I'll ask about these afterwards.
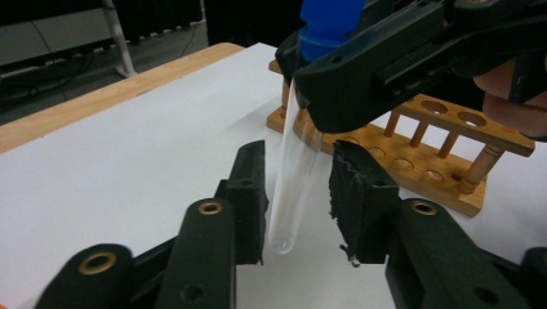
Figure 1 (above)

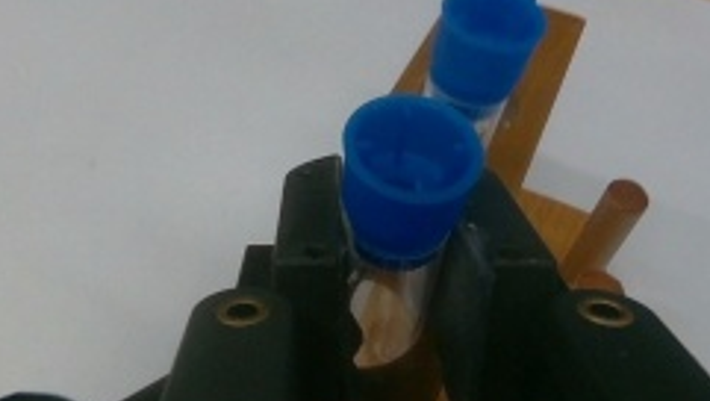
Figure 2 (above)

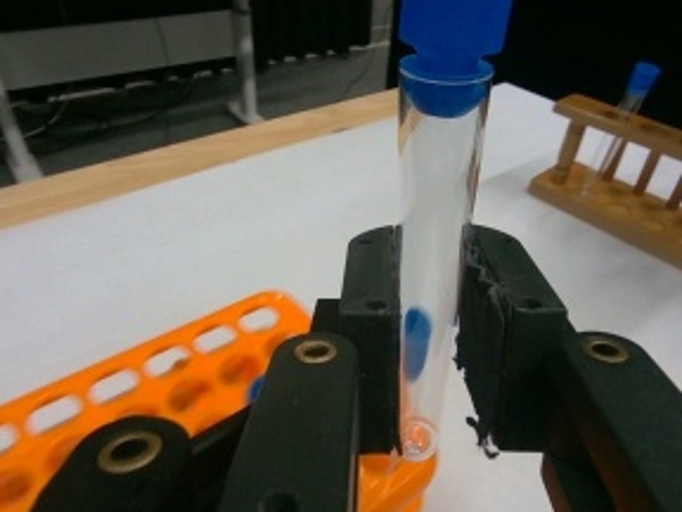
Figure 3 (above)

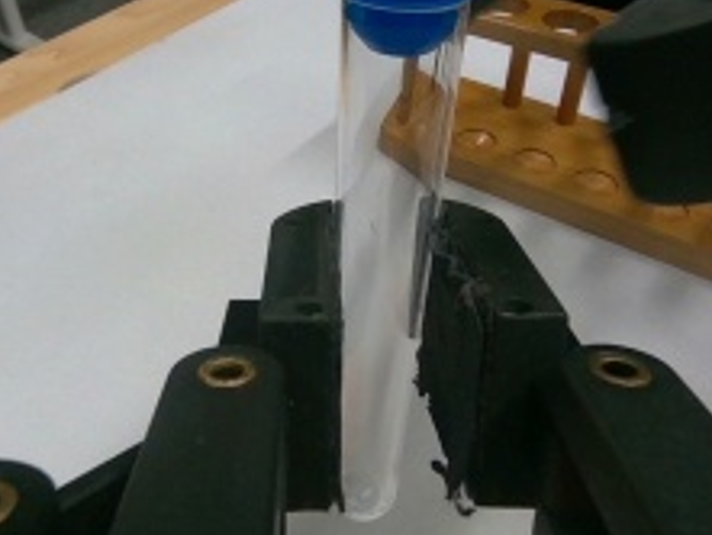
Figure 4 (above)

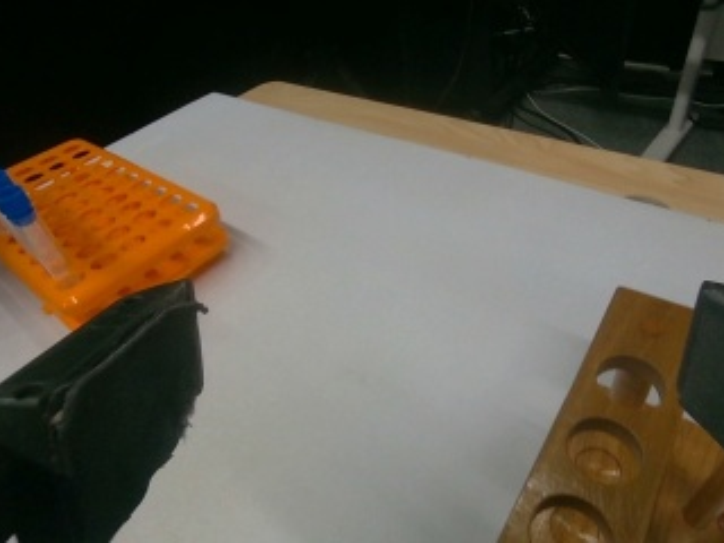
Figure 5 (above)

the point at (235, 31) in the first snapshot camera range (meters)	1.346
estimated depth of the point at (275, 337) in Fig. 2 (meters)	0.066
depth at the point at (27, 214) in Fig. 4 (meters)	0.325
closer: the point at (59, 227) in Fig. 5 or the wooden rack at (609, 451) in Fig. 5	wooden rack at (609, 451) in Fig. 5
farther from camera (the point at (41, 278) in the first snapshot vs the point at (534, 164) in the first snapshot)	point at (534, 164) in the first snapshot
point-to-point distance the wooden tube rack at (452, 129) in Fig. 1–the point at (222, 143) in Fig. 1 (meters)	0.230
